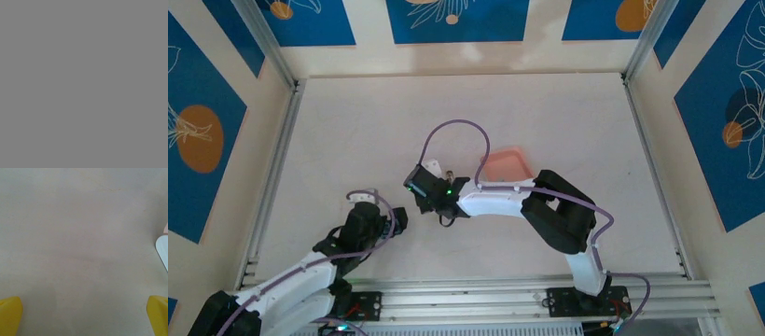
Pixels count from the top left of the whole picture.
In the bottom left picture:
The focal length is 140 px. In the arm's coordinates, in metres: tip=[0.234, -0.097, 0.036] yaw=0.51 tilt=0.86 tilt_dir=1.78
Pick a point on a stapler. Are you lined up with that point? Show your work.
Stapler: at (167, 246)
Going straight down, the gripper lands at: (75, 303)
Offset right in the image ≈ 0.099 m
Offset up in the image ≈ 0.056 m
Image right, in the arm's axes = (cos(yaw), sin(yaw)) = (cos(0.51), sin(0.51)) = (0.873, 0.488)
Image up, in the arm's axes = (-sin(yaw), cos(yaw)) = (-0.488, 0.873)
Move = offset right × image right + offset up × image up = 0.099 × (0.873, 0.488) + 0.056 × (-0.488, 0.873) = (0.059, 0.097) m
Goal = tip + move = (0.234, -0.097) + (0.059, 0.097) = (0.293, 0.000) m
Distance to move = √(0.059² + 0.097²) = 0.114 m
Lined up (within 0.02 m)? 0.114 ≥ 0.02, so no
